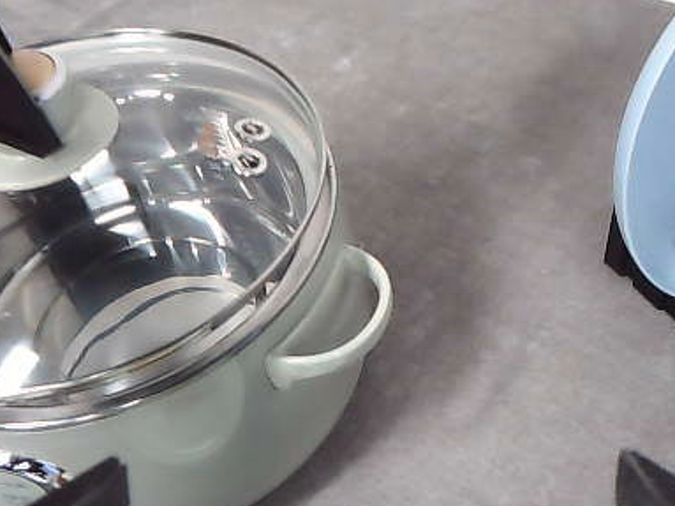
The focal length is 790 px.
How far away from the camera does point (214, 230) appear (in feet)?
1.605

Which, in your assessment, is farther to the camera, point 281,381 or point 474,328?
point 474,328

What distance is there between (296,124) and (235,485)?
18.2cm

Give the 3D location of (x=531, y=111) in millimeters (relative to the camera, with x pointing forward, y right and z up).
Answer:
(612, 149, 108)

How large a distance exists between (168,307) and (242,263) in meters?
0.056

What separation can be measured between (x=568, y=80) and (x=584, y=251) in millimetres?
181

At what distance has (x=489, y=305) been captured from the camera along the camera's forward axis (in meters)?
0.493

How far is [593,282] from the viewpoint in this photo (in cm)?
49.4

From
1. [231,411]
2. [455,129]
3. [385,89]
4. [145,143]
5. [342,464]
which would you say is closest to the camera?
[231,411]

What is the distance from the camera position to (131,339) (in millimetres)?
484

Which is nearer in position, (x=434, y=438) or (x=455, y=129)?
(x=434, y=438)

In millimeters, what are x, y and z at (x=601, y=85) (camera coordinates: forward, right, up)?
(622, 206, 131)

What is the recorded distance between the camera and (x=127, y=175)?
1.587 feet

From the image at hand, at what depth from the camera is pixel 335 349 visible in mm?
336

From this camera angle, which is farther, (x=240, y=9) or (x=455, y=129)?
(x=240, y=9)

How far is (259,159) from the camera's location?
0.441 metres

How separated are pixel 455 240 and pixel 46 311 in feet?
0.858

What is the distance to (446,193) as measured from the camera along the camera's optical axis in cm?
56.5

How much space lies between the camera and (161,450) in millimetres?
339

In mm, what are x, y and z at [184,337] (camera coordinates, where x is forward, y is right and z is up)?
(320, -61, -34)

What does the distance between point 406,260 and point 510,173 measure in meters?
0.108

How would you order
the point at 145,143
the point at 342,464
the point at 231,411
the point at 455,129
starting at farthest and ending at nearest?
the point at 455,129, the point at 145,143, the point at 342,464, the point at 231,411

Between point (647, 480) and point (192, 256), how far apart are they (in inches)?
16.35
